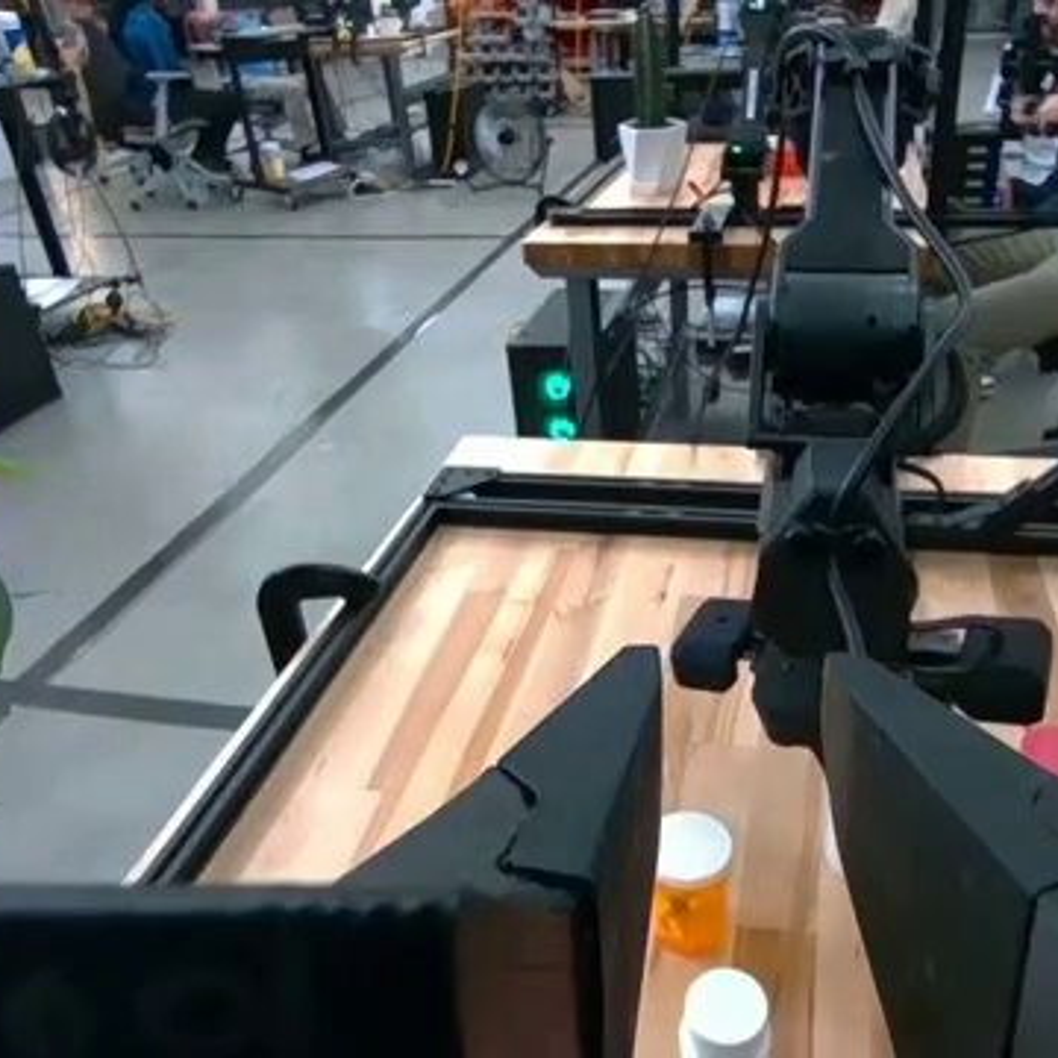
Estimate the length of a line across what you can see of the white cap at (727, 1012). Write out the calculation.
Real size ~ 3.8 cm
Edges: (683, 1012), (771, 1012)
Size in pixels = 771 - 683 = 88 px
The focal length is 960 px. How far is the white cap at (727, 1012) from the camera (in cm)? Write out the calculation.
Distance = focal length * real size / size in pixels = 960 * 3.8 / 88 = 41.5 cm
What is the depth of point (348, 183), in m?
6.109
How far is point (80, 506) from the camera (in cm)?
282.2
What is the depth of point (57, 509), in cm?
280.8
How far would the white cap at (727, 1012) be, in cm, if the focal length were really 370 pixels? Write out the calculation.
Distance = focal length * real size / size in pixels = 370 * 3.8 / 88 = 16.0 cm
